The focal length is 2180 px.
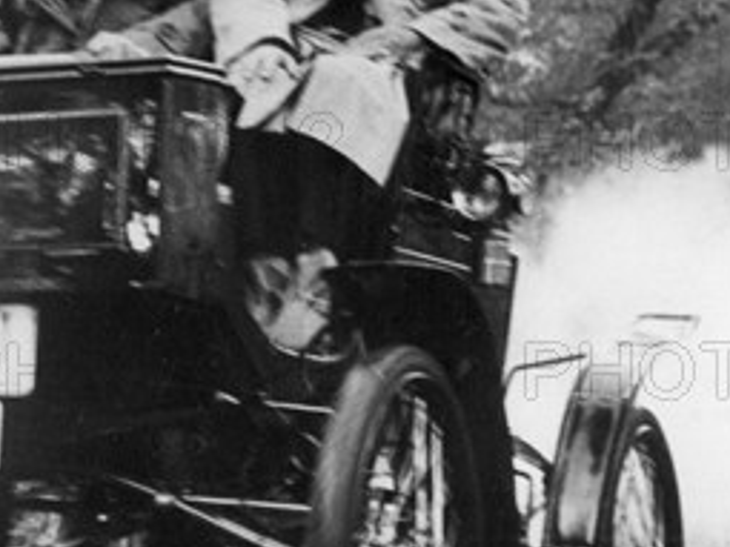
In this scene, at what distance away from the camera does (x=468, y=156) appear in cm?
525

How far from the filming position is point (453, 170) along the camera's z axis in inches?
204

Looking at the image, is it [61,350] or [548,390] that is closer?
[61,350]

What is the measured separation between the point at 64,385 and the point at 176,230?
0.49 m

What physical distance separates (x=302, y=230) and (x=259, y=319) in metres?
0.21

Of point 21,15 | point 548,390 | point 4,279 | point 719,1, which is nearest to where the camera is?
point 4,279

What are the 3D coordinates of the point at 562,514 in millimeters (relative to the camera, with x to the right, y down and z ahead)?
(463, 565, 5155)

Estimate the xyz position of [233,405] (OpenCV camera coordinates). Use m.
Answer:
(-0.27, 0.27, 4.52)

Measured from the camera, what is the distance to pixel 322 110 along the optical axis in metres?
4.36

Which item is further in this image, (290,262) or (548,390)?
(548,390)

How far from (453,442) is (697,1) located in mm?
10284

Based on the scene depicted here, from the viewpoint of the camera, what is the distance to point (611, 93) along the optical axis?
47.9 feet

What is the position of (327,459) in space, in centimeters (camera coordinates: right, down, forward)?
(-7, 34, 396)

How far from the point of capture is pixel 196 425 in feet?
15.2

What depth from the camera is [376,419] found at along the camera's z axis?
4.06 metres

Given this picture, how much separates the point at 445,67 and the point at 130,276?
1090mm

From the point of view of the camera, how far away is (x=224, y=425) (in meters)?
4.70

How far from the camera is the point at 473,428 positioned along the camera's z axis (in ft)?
16.1

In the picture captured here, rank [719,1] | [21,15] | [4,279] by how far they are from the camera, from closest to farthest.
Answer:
[4,279] < [21,15] < [719,1]

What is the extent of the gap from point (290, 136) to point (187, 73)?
1.10ft

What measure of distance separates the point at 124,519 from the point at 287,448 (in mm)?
425

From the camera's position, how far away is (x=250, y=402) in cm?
450
